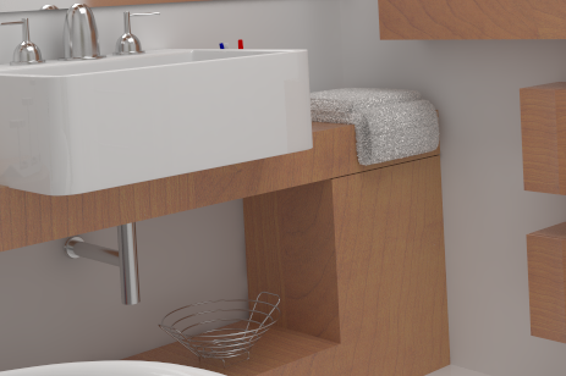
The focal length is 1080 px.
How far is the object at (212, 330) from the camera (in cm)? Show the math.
Endpoints: (160, 327), (279, 309)
Real size ≈ 29.2 cm
Apparent size = √((279 − 160)² + (327 − 309)²) = 120 px
Depth = focal length × real size ÷ apparent size = 1080 × 29.2 ÷ 120 = 262.8 cm
